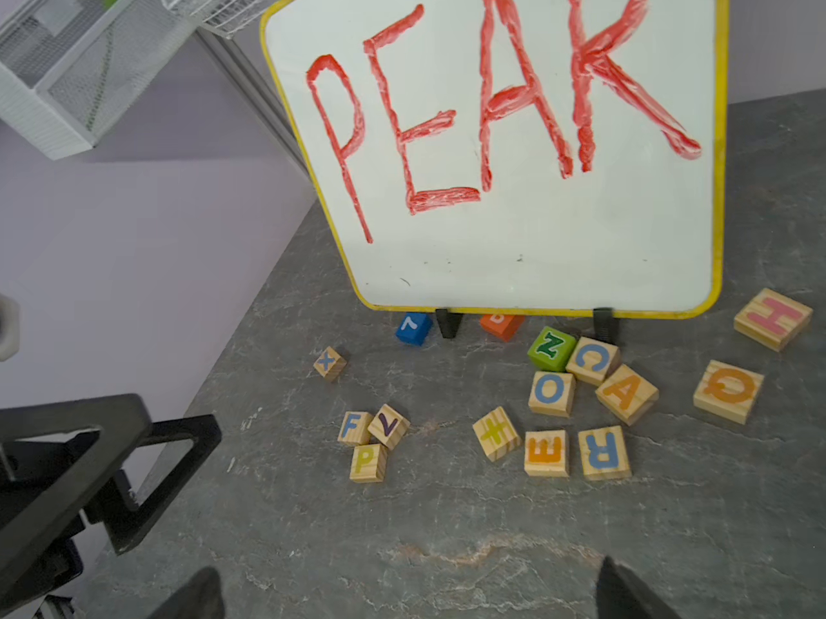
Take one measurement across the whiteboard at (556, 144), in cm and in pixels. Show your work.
Physical size ≈ 34.3 cm
Opposite edges: (301, 144), (723, 144)
Size in pixels = 723 - 301 = 422 px
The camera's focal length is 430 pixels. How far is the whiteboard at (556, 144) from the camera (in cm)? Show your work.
Distance from the camera = focal length · physical size / size in pixels = 430 · 34.3 / 422 = 35.0 cm
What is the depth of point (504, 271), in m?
0.379
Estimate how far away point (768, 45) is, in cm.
37.5
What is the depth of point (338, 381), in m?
0.499
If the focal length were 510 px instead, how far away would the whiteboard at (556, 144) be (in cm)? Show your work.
Distance from the camera = focal length · physical size / size in pixels = 510 · 34.3 / 422 = 41.5 cm
